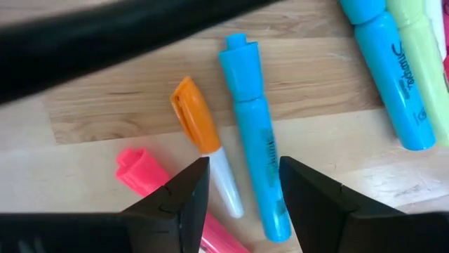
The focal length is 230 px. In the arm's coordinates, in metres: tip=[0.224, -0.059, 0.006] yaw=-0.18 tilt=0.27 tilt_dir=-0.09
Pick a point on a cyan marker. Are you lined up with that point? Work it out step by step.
Cyan marker: at (254, 133)
Spot straight below the gripper: (233, 150)
Error right in the picture ≈ 0.006 m
Error up in the picture ≈ 0.015 m
Picture right, in the arm's axes = (cos(yaw), sin(yaw)) = (cos(-0.18), sin(-0.18)) = (0.984, -0.179)
Picture up, in the arm's axes = (-sin(yaw), cos(yaw)) = (0.179, 0.984)
Move = error right · picture right + error up · picture up = 0.006 · (0.984, -0.179) + 0.015 · (0.179, 0.984) = (0.009, 0.014) m
New position = tip + move = (0.224, -0.059) + (0.009, 0.014) = (0.233, -0.045) m
Length of the move = √(0.009² + 0.014²) = 0.017 m
Lined up (within 0.02 m)? 0.017 < 0.02, so yes
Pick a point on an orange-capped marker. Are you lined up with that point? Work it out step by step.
Orange-capped marker: at (203, 137)
Spot straight below the gripper: (233, 150)
Error right in the picture ≈ -0.018 m
Error up in the picture ≈ 0.015 m
Picture right, in the arm's axes = (cos(yaw), sin(yaw)) = (cos(-0.18), sin(-0.18)) = (0.984, -0.179)
Picture up, in the arm's axes = (-sin(yaw), cos(yaw)) = (0.179, 0.984)
Move = error right · picture right + error up · picture up = -0.018 · (0.984, -0.179) + 0.015 · (0.179, 0.984) = (-0.015, 0.018) m
New position = tip + move = (0.224, -0.059) + (-0.015, 0.018) = (0.209, -0.041) m
Length of the move = √((-0.015)² + 0.018²) = 0.023 m
Lined up (within 0.02 m)? 0.023 ≥ 0.02, so no
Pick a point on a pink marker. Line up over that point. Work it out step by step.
Pink marker: at (151, 178)
Spot straight below the gripper: (233, 150)
Error right in the picture ≈ -0.044 m
Error up in the picture ≈ -0.007 m
Picture right, in the arm's axes = (cos(yaw), sin(yaw)) = (cos(-0.18), sin(-0.18)) = (0.984, -0.179)
Picture up, in the arm's axes = (-sin(yaw), cos(yaw)) = (0.179, 0.984)
Move = error right · picture right + error up · picture up = -0.044 · (0.984, -0.179) + (-0.007) · (0.179, 0.984) = (-0.045, 0.001) m
New position = tip + move = (0.224, -0.059) + (-0.045, 0.001) = (0.179, -0.058) m
Length of the move = √((-0.045)² + 0.001²) = 0.045 m
Already lined up (within 0.02 m)? 0.045 ≥ 0.02, so no
